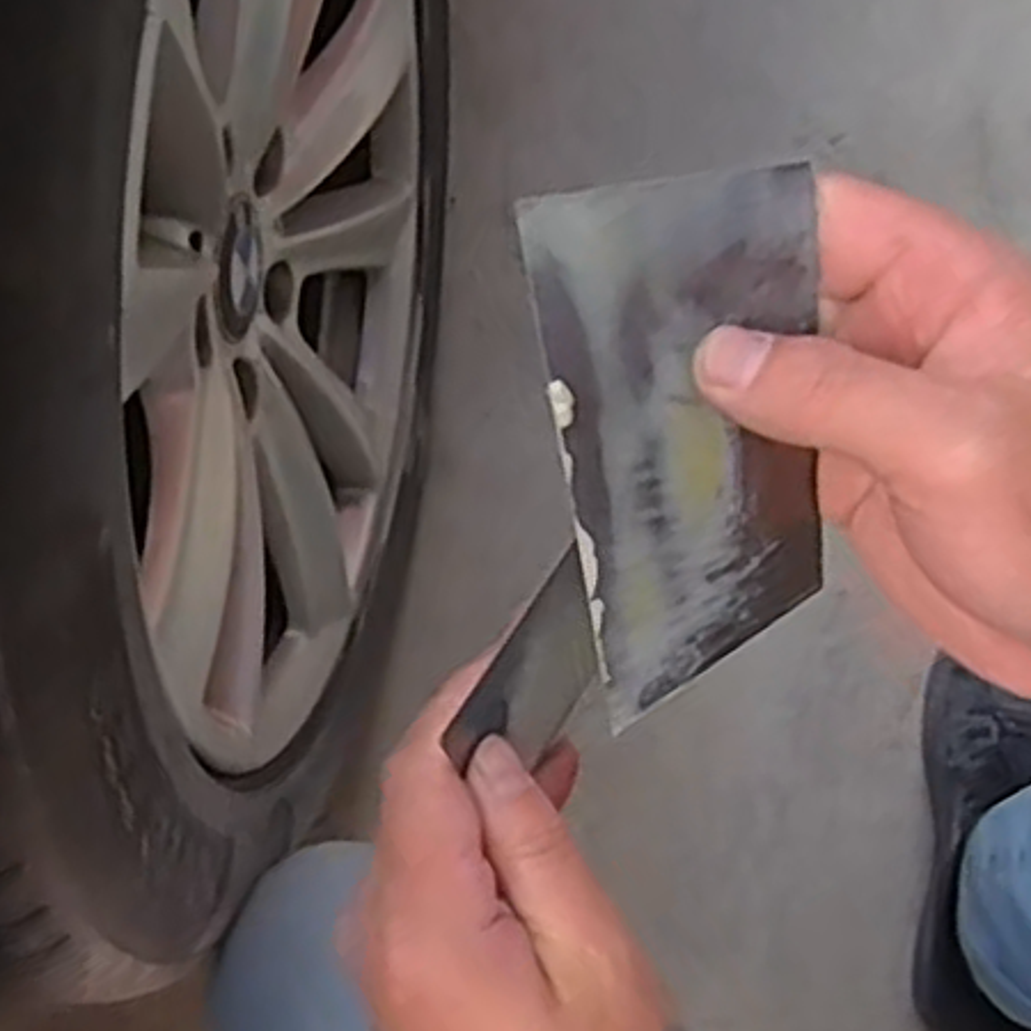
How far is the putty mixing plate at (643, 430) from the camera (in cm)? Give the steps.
Opposite edges: (575, 192), (647, 715)
Actual size ≈ 12.3 cm
Size in pixels = √((647 − 575)² + (715 − 192)²) = 528 px
Focal length ≈ 1290 px
Distance = focal length × actual size / size in pixels = 1290 × 12.3 / 528 = 30.1 cm
